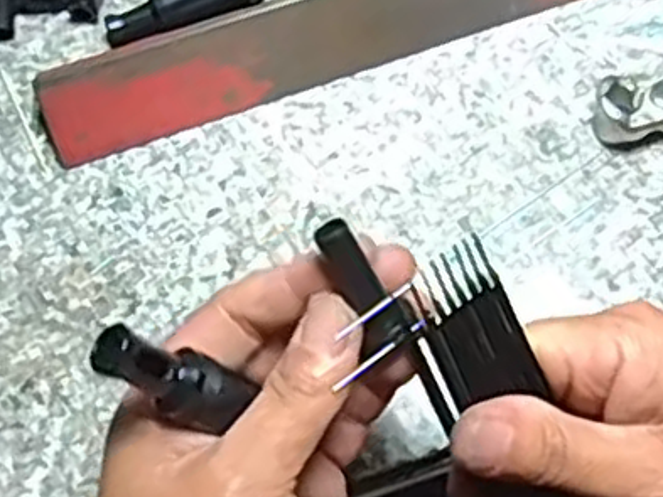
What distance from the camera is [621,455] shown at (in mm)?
270

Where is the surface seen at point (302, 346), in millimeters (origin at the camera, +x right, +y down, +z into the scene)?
(-7, 25, 269)

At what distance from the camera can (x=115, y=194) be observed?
1.281 feet

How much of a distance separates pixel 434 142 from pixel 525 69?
5.2 centimetres

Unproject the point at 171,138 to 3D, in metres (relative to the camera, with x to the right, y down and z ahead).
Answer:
(-0.063, -0.044, 0.400)

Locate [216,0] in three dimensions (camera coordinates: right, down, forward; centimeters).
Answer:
(-4.7, -10.3, 41.3)

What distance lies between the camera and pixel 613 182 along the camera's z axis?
0.380m

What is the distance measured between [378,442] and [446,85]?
149 millimetres

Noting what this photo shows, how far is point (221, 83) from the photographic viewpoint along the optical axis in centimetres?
39.9

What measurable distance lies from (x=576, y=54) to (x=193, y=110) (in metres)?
0.158

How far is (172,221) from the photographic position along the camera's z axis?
1.255 feet

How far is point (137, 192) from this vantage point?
1.279 ft

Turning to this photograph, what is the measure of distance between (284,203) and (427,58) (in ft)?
0.292

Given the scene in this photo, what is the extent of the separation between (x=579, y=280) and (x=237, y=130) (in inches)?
5.67

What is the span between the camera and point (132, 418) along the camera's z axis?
27.0 centimetres

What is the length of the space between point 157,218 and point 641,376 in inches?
7.54

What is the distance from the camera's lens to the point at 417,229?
0.376 m

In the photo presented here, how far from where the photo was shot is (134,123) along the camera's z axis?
0.397 meters
